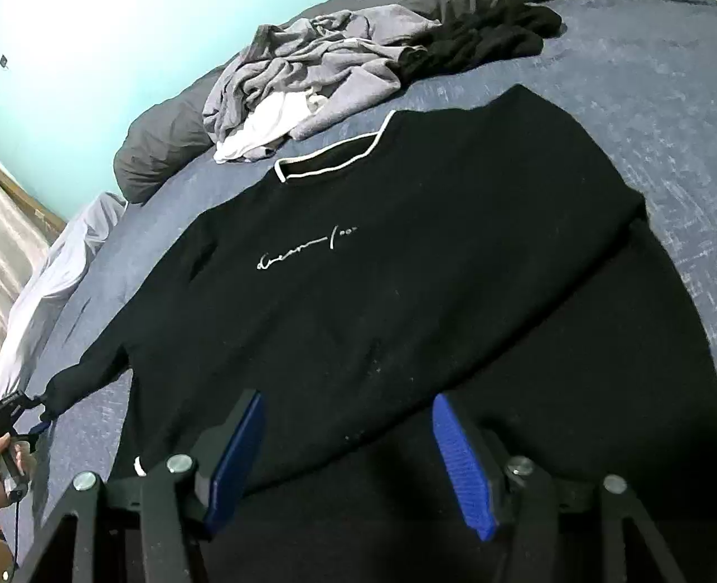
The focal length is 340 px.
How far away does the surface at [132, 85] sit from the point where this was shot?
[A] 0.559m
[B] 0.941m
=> B
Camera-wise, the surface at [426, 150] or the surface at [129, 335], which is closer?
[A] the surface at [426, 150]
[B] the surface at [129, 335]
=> A
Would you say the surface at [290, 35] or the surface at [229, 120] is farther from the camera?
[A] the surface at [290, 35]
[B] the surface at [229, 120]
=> B
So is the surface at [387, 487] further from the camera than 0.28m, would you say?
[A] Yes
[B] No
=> B
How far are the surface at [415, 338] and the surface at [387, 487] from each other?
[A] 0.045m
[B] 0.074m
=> B
